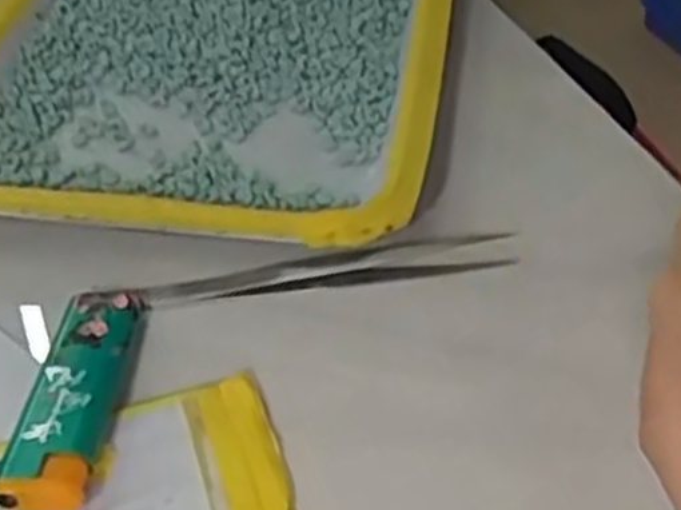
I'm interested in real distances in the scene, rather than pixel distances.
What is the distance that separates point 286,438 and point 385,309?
2.32 inches

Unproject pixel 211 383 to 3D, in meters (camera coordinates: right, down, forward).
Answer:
(-0.037, 0.038, 0.314)

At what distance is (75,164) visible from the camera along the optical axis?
39.4 centimetres

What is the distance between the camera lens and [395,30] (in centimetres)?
45.9

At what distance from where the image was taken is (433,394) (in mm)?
314

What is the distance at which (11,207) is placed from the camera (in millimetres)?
348

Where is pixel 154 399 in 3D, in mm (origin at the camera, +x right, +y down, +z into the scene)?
(-53, 42, 310)

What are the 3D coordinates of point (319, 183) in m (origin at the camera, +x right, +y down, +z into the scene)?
(-0.007, -0.026, 0.383)

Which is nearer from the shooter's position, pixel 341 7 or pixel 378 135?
pixel 378 135

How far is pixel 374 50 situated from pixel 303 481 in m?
0.215

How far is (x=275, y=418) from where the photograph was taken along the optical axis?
1.004 feet

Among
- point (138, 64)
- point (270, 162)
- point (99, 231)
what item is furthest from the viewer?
point (138, 64)

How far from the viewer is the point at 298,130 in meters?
0.408

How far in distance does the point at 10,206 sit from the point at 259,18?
15.8 cm

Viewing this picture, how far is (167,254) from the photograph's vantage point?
0.346 meters

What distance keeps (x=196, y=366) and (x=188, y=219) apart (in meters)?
0.049

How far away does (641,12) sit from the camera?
2.026 metres

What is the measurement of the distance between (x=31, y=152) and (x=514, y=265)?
7.20 inches

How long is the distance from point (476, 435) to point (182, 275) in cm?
11.3

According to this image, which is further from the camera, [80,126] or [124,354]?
[80,126]

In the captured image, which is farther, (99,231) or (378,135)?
(378,135)

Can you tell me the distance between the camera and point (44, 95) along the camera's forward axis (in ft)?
1.383

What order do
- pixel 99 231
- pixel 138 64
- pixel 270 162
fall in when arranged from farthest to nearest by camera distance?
pixel 138 64
pixel 270 162
pixel 99 231
